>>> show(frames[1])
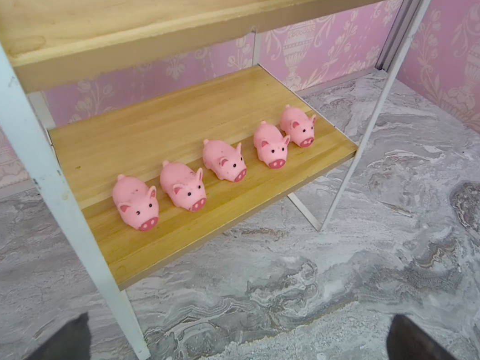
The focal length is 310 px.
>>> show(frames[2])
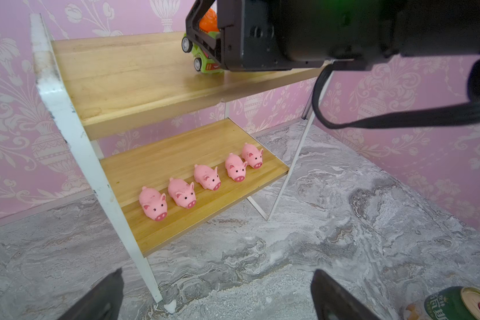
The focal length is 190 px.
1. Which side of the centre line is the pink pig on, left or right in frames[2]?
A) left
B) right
A)
